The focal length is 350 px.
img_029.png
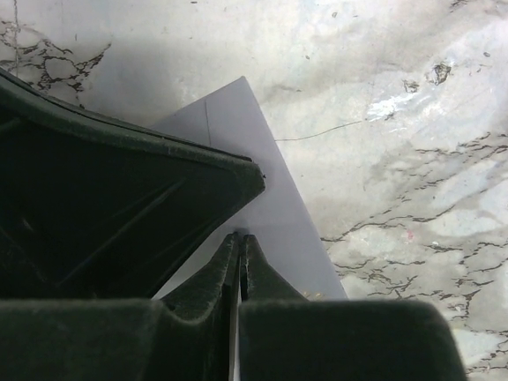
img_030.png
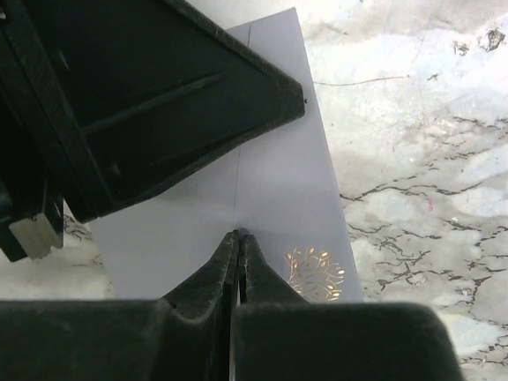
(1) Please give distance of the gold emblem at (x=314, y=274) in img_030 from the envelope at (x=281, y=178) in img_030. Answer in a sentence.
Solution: Between the gold emblem at (x=314, y=274) in img_030 and the envelope at (x=281, y=178) in img_030, the distance is 1.8 inches.
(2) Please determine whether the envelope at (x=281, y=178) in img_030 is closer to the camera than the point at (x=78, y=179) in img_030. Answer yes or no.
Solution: no
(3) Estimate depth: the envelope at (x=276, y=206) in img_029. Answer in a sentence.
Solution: The envelope at (x=276, y=206) in img_029 appears at a camera distance of 5.8 inches.
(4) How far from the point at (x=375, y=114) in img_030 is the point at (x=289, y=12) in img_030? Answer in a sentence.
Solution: The distance from the point at (x=289, y=12) in img_030 to the point at (x=375, y=114) in img_030 is 2.1 inches.
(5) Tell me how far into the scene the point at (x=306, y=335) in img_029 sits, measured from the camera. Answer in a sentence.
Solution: The point at (x=306, y=335) in img_029 appears at a camera distance of 1.3 inches.
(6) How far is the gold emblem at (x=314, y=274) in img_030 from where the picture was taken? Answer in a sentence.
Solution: The camera is separated from the gold emblem at (x=314, y=274) in img_030 by 6.1 inches.
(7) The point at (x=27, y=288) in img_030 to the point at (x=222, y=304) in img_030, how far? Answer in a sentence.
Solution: The Euclidean distance from the point at (x=27, y=288) in img_030 to the point at (x=222, y=304) in img_030 measures 5.5 inches.
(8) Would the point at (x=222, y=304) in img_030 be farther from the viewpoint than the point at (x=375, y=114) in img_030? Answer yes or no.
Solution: no
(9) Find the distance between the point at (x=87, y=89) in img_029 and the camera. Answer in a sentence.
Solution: From the lens, the point at (x=87, y=89) in img_029 is about 5.6 inches away.
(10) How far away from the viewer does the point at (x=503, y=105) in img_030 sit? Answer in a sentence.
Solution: Along the camera's viewing axis, the point at (x=503, y=105) in img_030 is 5.3 inches out.
